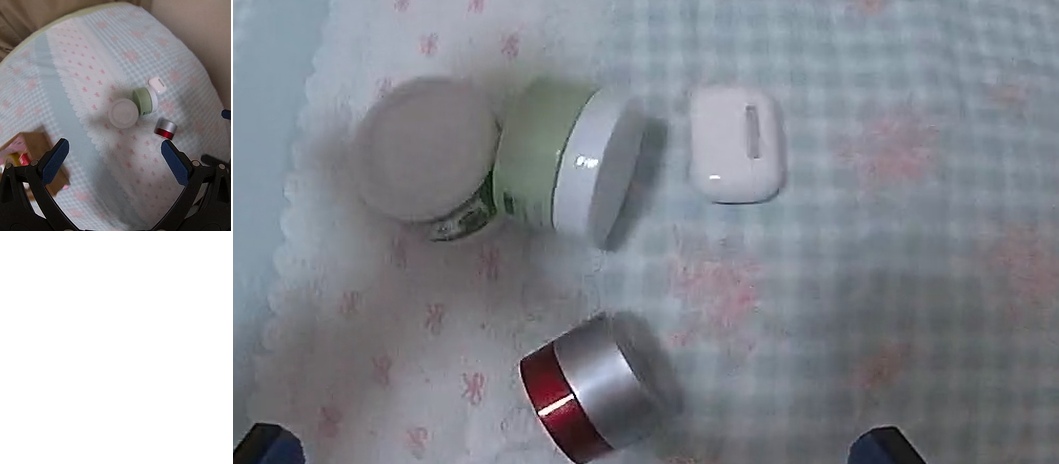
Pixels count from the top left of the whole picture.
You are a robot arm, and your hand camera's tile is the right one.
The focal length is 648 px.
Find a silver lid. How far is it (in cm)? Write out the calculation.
Position in the image: (591, 390)
Opposite edges: (590, 319), (646, 432)
Span in the image = sqrt((646 - 590)^2 + (432 - 319)^2) = 126 px
Actual span: about 5.0 cm
Distance = focal length * actual span / span in the image = 648 * 5.0 / 126 = 25.7 cm
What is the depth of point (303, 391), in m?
0.301
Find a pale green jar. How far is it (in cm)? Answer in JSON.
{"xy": [563, 162], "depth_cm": 24.9}
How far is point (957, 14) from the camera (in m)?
0.300
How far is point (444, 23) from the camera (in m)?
0.346
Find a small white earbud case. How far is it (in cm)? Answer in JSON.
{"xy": [736, 145], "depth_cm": 28.5}
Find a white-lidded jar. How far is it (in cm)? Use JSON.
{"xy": [426, 148], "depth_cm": 26.8}
